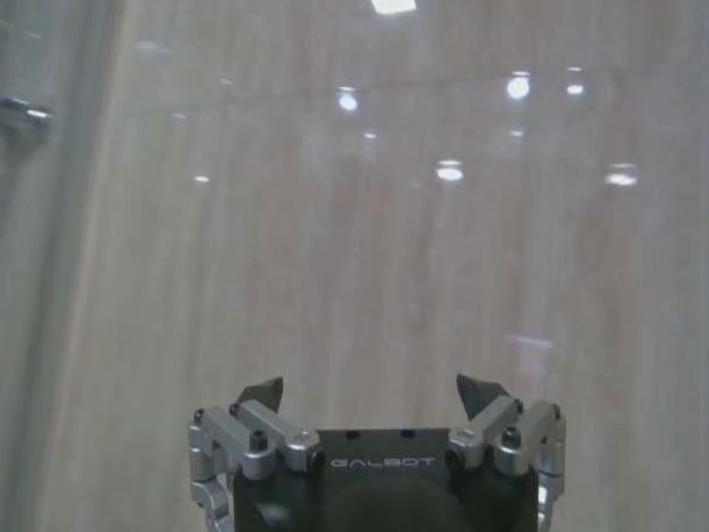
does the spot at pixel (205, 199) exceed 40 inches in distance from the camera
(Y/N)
N
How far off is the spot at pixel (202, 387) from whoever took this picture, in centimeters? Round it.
49 centimeters
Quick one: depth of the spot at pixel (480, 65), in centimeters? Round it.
46 centimeters
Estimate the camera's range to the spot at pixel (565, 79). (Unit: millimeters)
423 millimeters
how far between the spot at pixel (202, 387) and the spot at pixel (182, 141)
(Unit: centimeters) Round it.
30 centimeters
